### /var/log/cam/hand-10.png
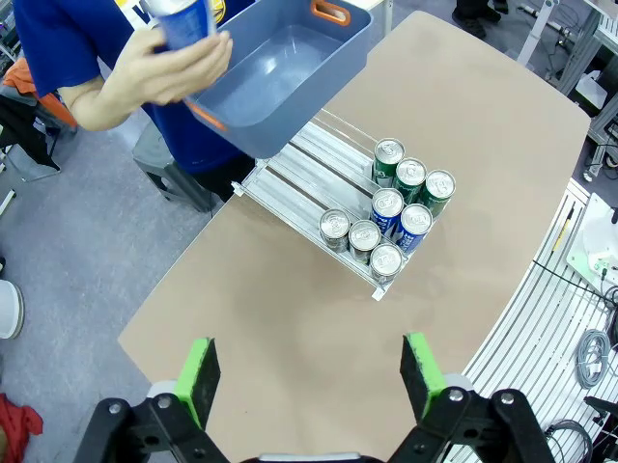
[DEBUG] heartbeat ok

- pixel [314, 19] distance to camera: 516 millimetres.
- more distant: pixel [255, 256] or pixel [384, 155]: Pixel [255, 256].
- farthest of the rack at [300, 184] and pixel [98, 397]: Pixel [98, 397].
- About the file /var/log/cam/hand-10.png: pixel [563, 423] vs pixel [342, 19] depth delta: 120 millimetres.
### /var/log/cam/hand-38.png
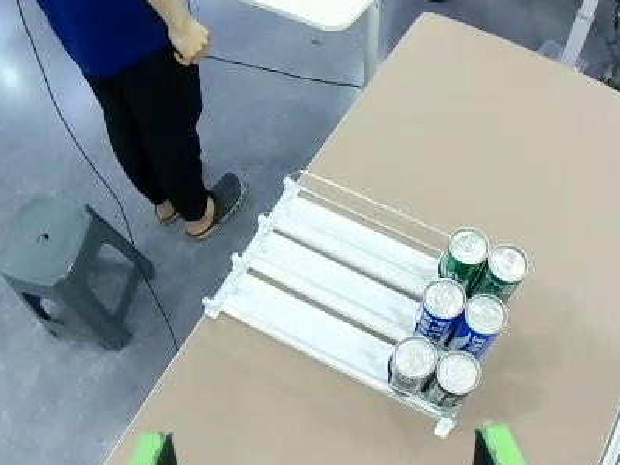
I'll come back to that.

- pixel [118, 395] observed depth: 1628 millimetres.
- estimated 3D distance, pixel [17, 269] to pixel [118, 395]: 519 millimetres.
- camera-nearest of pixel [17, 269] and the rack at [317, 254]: The rack at [317, 254].
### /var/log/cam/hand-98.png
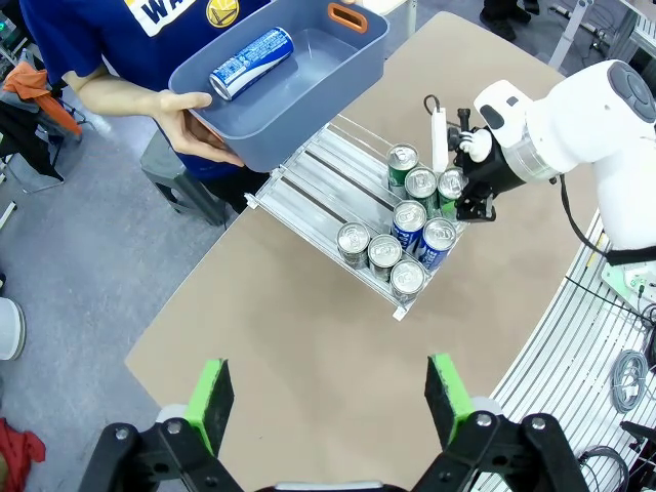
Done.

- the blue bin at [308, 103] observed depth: 430 millimetres.
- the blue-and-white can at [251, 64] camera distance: 484 millimetres.
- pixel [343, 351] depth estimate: 640 millimetres.
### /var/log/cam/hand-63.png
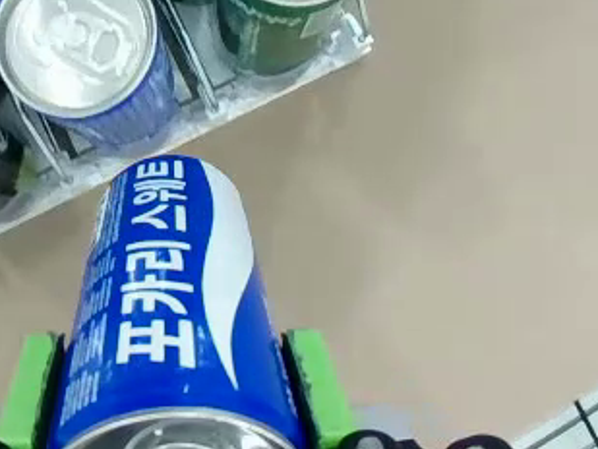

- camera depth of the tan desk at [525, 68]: 364 millimetres.
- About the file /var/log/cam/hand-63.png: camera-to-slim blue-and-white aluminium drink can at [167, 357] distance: 118 millimetres.
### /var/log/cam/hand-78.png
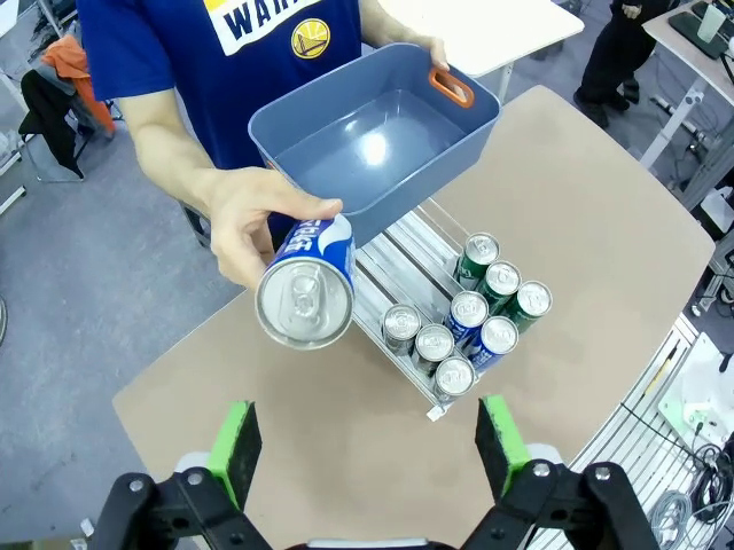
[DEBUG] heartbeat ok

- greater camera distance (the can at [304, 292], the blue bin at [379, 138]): The blue bin.
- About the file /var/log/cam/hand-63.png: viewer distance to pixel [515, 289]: 365 millimetres.
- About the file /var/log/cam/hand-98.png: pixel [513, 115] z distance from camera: 353 millimetres.
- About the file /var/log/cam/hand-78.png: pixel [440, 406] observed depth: 619 millimetres.
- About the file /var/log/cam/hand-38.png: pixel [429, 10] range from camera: 2397 millimetres.
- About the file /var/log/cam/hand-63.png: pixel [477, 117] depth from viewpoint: 361 millimetres.
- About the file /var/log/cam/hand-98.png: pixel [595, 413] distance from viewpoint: 647 millimetres.
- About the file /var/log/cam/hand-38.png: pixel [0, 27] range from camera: 2548 millimetres.
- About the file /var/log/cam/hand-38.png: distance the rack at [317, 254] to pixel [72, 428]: 1212 millimetres.
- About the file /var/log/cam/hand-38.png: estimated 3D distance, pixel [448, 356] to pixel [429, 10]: 2161 millimetres.
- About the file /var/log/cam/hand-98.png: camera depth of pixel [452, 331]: 626 millimetres.
